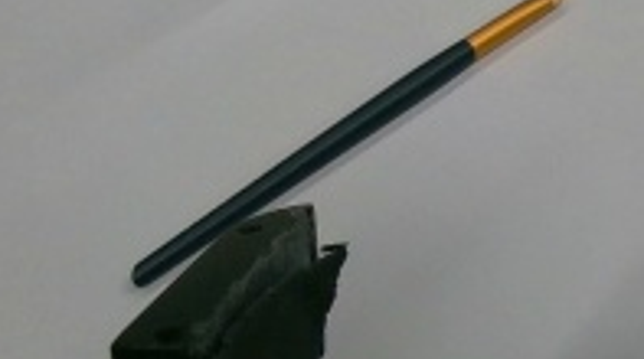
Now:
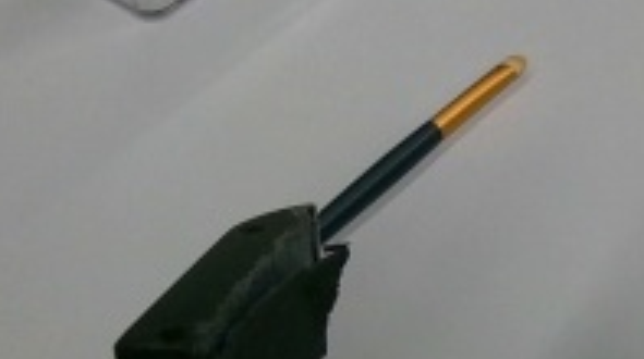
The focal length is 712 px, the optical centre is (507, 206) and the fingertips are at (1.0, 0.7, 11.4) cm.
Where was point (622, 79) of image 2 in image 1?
out of view
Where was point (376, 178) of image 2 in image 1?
[402, 93]
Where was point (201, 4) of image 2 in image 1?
out of view
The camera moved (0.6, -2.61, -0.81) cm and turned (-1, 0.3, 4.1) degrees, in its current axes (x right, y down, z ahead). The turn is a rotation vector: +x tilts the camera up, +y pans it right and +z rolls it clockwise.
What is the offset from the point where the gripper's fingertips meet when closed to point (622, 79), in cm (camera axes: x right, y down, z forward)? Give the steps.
Same point in image 1: out of view, so can't triangulate
Depth ≈ 24.3 cm
Right of the camera = (x - centre x) * depth / focal length = (622 - 507) * 24.3 / 712 = 3.9 cm
Down from the camera = (y - centre y) * depth / focal length = (79 - 206) * 24.3 / 712 = -4.3 cm
Offset = (right, down, depth) - fingertips = (3.9, -4.3, 24.3) - (1.0, 0.7, 11.4) = (2.9, -5.0, 12.9) cm
Is that point where the fingertips would close? no
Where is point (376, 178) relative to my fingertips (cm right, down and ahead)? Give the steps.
Same point in image 1: (402, 93)
Lens distortion: small
With the camera's turn undone = (402, 93) rotated by (1, -0.3, -4.1) degrees = (390, 88)
Parallax in y = 88 - 178 = -90 px
Pixels from centre = 88 - 206 = -118 px
Depth = (focal length * move down - pixels from centre * move ahead) / parallax = (712 * (-2.61) - (-118) * (-0.81)) / (-90) = (-1858.32 - 95.58) / (-90) = -1953.9 / (-90) = 21.7 cm
Right of the camera = (x - centre x) * depth / focal length = (376 - 507) * 21.7 / 712 = -4.0 cm
Down from the camera = (y - centre y) * depth / focal length = (178 - 206) * 21.7 / 712 = -0.9 cm
Offset = (right, down, depth) - fingertips = (-4.0, -0.9, 21.7) - (1.0, 0.7, 11.4) = (-5.0, -1.6, 10.3) cm
Is that point where the fingertips would close? no
